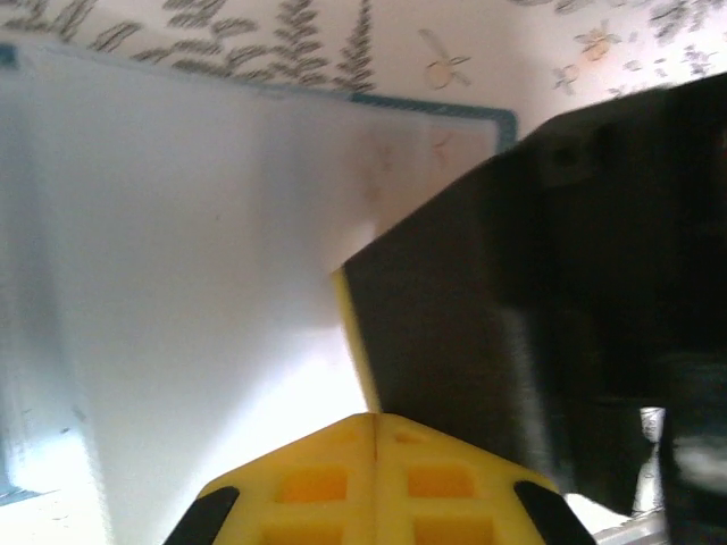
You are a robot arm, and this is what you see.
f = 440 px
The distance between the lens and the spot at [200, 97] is 11.5 cm.
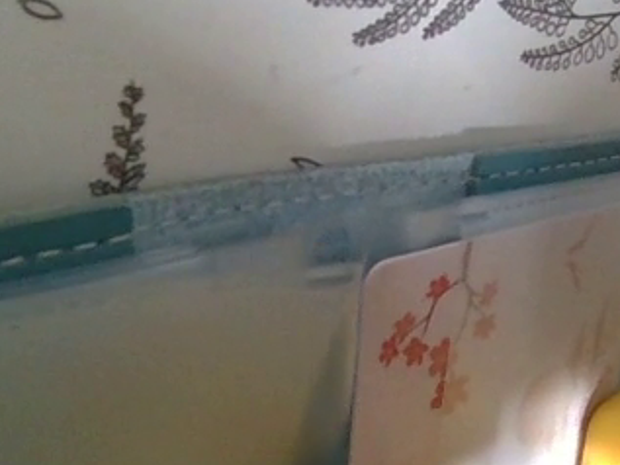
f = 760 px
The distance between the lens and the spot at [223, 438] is 8.4 cm.
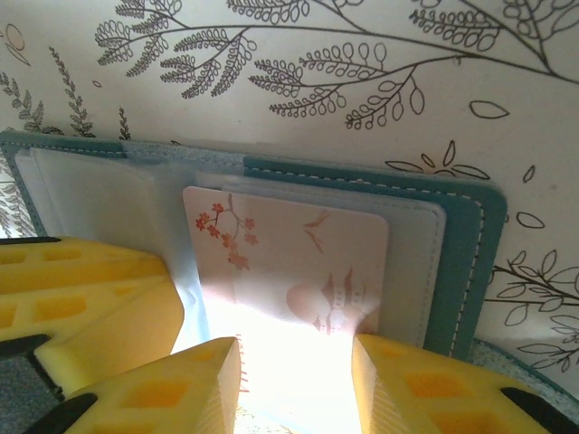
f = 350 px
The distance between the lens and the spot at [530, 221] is 6.9 cm.
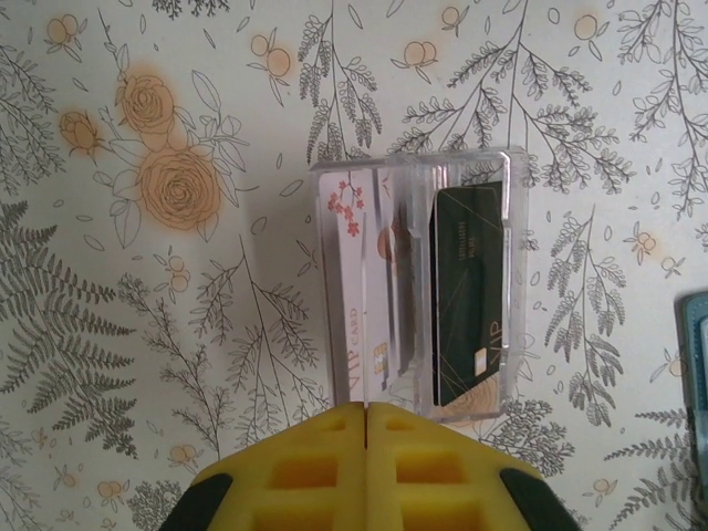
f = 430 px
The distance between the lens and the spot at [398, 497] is 5.7 cm.
